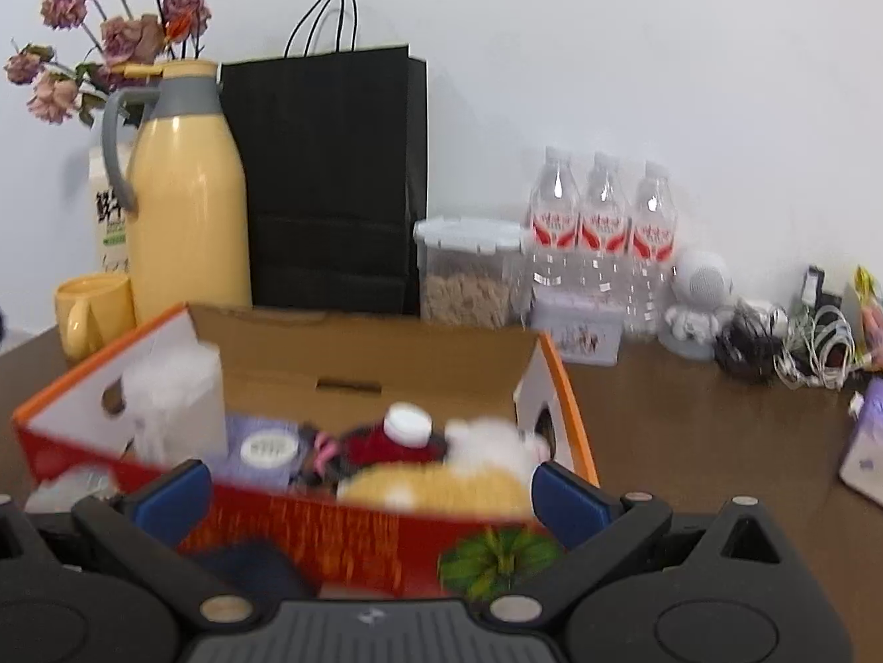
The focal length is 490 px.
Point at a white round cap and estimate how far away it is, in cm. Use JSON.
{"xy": [407, 424], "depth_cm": 30.1}
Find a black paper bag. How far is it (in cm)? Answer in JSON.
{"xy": [330, 134], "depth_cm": 51.8}
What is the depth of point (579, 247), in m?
0.541
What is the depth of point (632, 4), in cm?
44.5
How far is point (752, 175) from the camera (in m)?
0.477
